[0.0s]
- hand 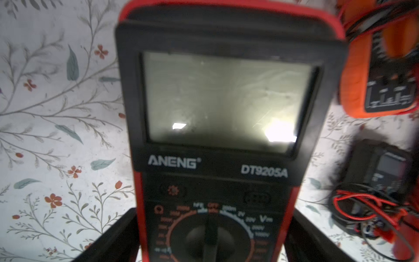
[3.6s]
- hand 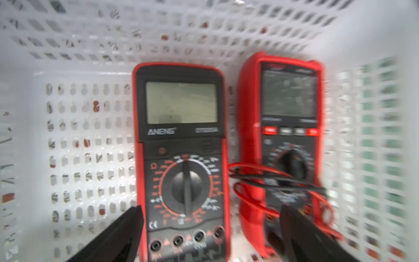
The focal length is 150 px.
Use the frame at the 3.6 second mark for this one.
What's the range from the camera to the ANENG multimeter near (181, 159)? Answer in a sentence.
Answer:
Measured from the camera, the ANENG multimeter near (181, 159) is 0.130 m away.
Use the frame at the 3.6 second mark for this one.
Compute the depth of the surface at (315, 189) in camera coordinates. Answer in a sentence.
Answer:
In camera coordinates, the surface at (315, 189) has a depth of 0.126 m.
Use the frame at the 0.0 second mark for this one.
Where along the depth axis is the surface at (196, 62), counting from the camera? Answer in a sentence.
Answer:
The surface at (196, 62) sits 0.052 m from the camera.
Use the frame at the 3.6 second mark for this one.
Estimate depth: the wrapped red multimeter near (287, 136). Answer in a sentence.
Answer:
The wrapped red multimeter near (287, 136) lies at roughly 0.133 m from the camera.
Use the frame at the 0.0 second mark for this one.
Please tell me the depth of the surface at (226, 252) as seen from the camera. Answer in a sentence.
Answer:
The surface at (226, 252) appears at a camera distance of 0.076 m.
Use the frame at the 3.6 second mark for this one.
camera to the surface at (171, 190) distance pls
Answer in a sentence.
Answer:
From the lens, the surface at (171, 190) is about 0.128 m away.
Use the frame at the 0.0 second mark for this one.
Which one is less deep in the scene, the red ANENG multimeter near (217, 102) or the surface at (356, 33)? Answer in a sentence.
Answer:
Of the two, the red ANENG multimeter near (217, 102) and the surface at (356, 33), the one nearest the camera is the red ANENG multimeter near (217, 102).
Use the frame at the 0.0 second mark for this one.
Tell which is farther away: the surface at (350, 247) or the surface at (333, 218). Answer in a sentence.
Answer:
Ranking the surface at (350, 247) and the surface at (333, 218) by depth, the farther comes out as the surface at (350, 247).
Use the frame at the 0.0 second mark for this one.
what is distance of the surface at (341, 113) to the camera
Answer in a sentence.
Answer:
Measured from the camera, the surface at (341, 113) is 0.202 m away.
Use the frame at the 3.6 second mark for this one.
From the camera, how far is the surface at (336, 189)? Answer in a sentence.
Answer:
The depth of the surface at (336, 189) is 0.161 m.
